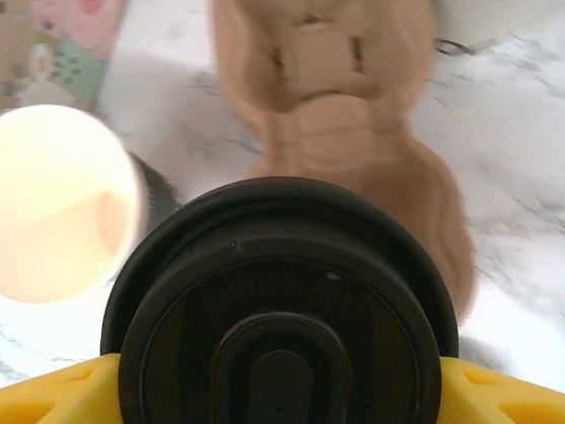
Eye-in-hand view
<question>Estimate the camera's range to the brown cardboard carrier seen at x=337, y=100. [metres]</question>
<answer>0.19 metres</answer>
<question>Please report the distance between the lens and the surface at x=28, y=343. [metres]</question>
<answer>0.28 metres</answer>
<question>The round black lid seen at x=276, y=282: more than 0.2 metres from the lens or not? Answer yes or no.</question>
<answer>No</answer>
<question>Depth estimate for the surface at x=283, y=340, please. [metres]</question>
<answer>0.08 metres</answer>
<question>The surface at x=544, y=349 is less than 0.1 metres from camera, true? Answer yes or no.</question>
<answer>No</answer>
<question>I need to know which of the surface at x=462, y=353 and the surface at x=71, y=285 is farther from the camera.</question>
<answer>The surface at x=462, y=353</answer>
